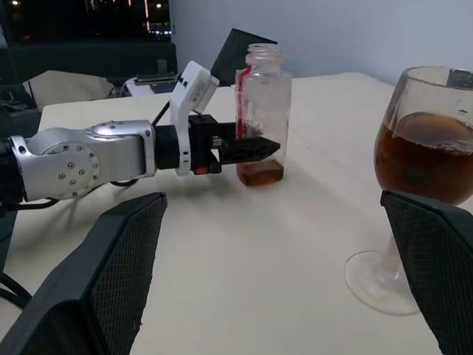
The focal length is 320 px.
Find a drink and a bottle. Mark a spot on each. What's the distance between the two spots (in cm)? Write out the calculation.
Drink: at (430, 159), depth ≈ 17.3 cm
Bottle: at (264, 86), depth ≈ 32.3 cm
Offset across the image ≈ 11.3 cm
Depth offset = 32.3 - 17.3 = 15.0 cm
Distance = √(offset across the image² + depth offset²) = √(11.3² + 15.0²) = 18.8 cm
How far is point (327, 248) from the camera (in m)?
0.294
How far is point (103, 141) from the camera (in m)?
0.285
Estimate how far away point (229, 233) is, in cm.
30.8
